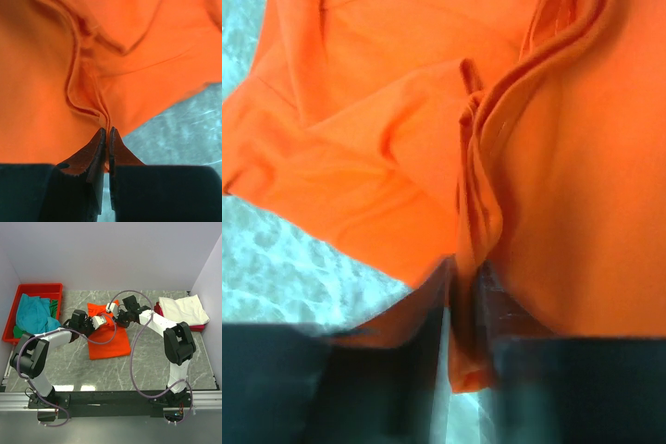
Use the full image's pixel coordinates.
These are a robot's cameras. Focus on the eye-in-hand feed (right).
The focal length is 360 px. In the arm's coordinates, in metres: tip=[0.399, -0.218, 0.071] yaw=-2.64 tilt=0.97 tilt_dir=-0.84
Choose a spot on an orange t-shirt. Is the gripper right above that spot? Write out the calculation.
Orange t-shirt: at (621, 166)
Going straight down, the gripper lands at: (466, 267)
Offset right in the image ≈ 0.062 m
Offset up in the image ≈ 0.045 m
Image right, in the arm's axes = (cos(yaw), sin(yaw)) = (cos(-2.64), sin(-2.64)) = (-0.877, -0.481)
Image up, in the arm's axes = (-sin(yaw), cos(yaw)) = (0.481, -0.877)
Move = offset right × image right + offset up × image up = 0.062 × (-0.877, -0.481) + 0.045 × (0.481, -0.877) = (-0.033, -0.069) m
Target = tip + move = (0.399, -0.218) + (-0.033, -0.069) = (0.366, -0.287) m
Distance to move = √((-0.033)² + (-0.069)²) = 0.076 m
Lined up (within 0.02 m)? 0.076 ≥ 0.02, so no
